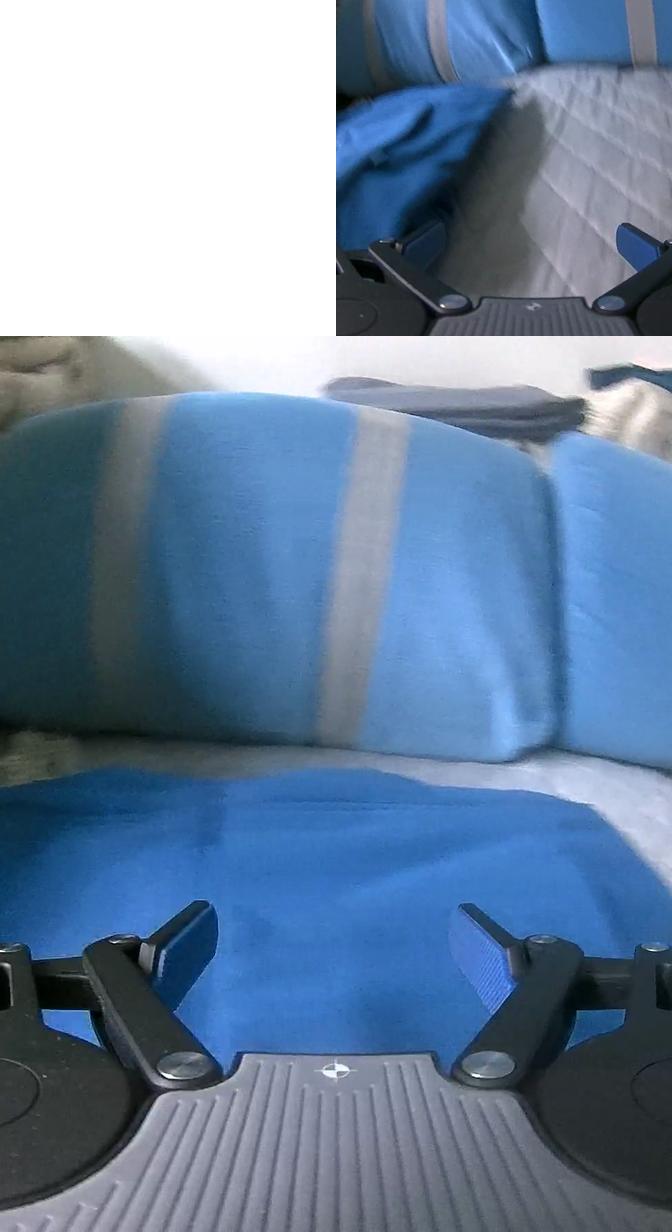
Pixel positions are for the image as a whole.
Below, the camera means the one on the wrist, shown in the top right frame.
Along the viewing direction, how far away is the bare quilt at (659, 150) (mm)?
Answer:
246 millimeters
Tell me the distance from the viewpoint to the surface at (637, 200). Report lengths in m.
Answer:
0.213 meters
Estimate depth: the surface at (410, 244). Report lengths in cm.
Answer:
9.8 centimeters
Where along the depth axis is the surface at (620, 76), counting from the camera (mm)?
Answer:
373 millimeters
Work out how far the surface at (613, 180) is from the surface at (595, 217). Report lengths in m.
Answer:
0.046 meters
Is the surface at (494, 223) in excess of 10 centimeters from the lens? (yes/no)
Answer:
yes
